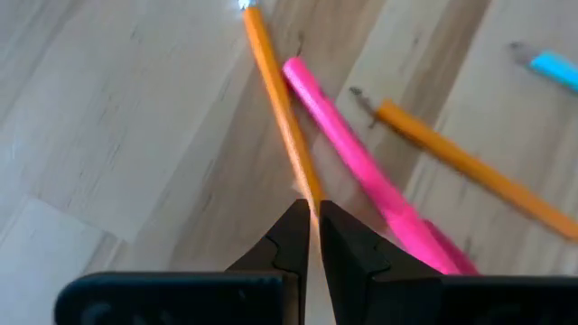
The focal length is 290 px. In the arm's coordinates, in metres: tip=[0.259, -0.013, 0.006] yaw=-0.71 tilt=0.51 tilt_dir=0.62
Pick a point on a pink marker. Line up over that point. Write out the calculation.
Pink marker: pixel (362, 162)
Going straight down, the gripper lands at: (312, 216)
Error right in the picture ≈ 0.019 m
Error up in the picture ≈ 0.022 m
Picture right, in the arm's axes = (cos(yaw), sin(yaw)) = (cos(-0.71), sin(-0.71)) = (0.758, -0.652)
Picture up, in the arm's axes = (-sin(yaw), cos(yaw)) = (0.652, 0.758)
Move = error right × picture right + error up × picture up = 0.019 × (0.758, -0.652) + 0.022 × (0.652, 0.758) = (0.029, 0.004) m
Goal = tip + move = (0.259, -0.013) + (0.029, 0.004) = (0.288, -0.009) m
Length of the move = √(0.029² + 0.004²) = 0.029 m
Already lined up (within 0.02 m)? 0.029 ≥ 0.02, so no
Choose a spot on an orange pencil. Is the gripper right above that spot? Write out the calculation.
Orange pencil: pixel (275, 90)
Going straight down, the gripper lands at: (312, 216)
Error right in the picture ≈ -0.015 m
Error up in the picture ≈ 0.050 m
Picture right, in the arm's axes = (cos(yaw), sin(yaw)) = (cos(-0.71), sin(-0.71)) = (0.758, -0.652)
Picture up, in the arm's axes = (-sin(yaw), cos(yaw)) = (0.652, 0.758)
Move = error right × picture right + error up × picture up = -0.015 × (0.758, -0.652) + 0.050 × (0.652, 0.758) = (0.021, 0.048) m
Goal = tip + move = (0.259, -0.013) + (0.021, 0.048) = (0.280, 0.035) m
Length of the move = √(0.021² + 0.048²) = 0.052 m
Lined up (within 0.02 m)? 0.052 ≥ 0.02, so no
